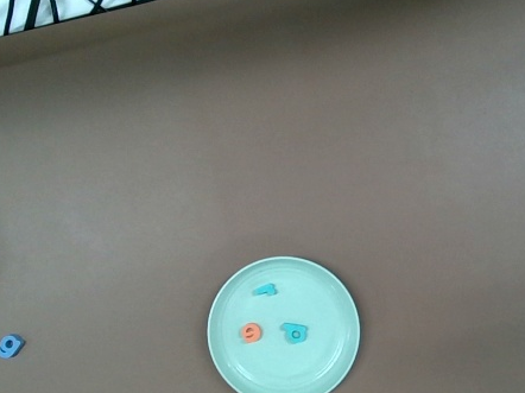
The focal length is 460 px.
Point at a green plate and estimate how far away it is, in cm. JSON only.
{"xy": [279, 382], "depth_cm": 62.1}
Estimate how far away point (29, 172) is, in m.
0.615
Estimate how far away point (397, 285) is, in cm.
62.8
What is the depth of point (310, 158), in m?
0.621
